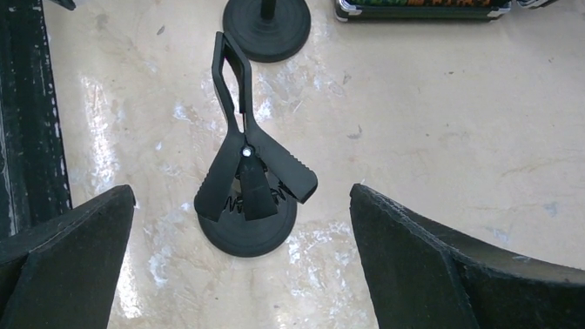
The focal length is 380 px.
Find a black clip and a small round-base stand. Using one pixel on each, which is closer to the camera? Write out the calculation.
Black clip: at (251, 155), depth ≈ 15.5 cm
Small round-base stand: at (245, 238), depth ≈ 40.1 cm
Comparison: 15.5 < 40.1
Closer: black clip
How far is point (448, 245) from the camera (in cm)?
8.6
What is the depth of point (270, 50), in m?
0.453
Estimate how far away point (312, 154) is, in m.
0.436
